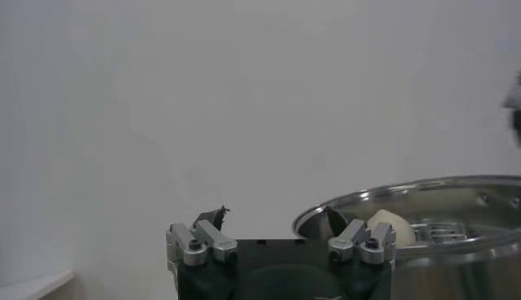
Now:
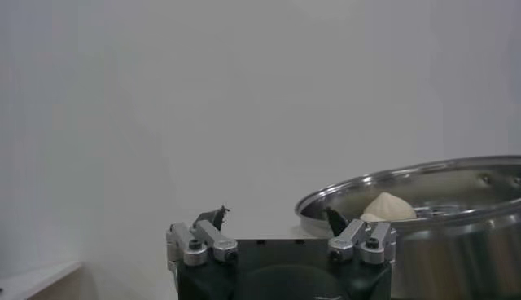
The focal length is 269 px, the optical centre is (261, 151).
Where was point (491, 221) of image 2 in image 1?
[492, 250]
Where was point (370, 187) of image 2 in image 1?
[368, 202]
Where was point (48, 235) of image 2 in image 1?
[41, 245]
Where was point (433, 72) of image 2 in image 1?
[431, 86]
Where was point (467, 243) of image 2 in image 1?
[467, 272]
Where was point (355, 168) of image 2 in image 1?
[353, 181]
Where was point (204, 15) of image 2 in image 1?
[204, 26]
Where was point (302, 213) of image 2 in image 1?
[299, 231]
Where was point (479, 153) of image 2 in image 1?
[477, 167]
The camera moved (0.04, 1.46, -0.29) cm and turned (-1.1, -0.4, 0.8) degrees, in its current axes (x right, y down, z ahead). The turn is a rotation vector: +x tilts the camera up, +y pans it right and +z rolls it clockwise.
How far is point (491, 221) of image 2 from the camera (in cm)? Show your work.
In image 1: (492, 250)
Lens distortion: small
Without the rotation = (492, 250) rotated by (1.1, 0.4, -0.8) degrees = (495, 242)
Parallax in y = 242 - 221 = 21 px
Pixels from centre = 242 - 151 = 91 px
Depth = (focal length * move down - pixels from centre * move ahead) / parallax = (269 * 1.46 - 91 * (-0.29)) / 21 = (392.74 - (-26.39)) / 21 = 419.13 / 21 = 20.0 cm
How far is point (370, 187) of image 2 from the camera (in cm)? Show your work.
In image 1: (368, 202)
Lens distortion: small
Without the rotation = (368, 202) rotated by (1.1, 0.4, -0.8) degrees = (370, 195)
Parallax in y = 195 - 187 = 8 px, too small to triangulate
Depth: about 44.9 cm
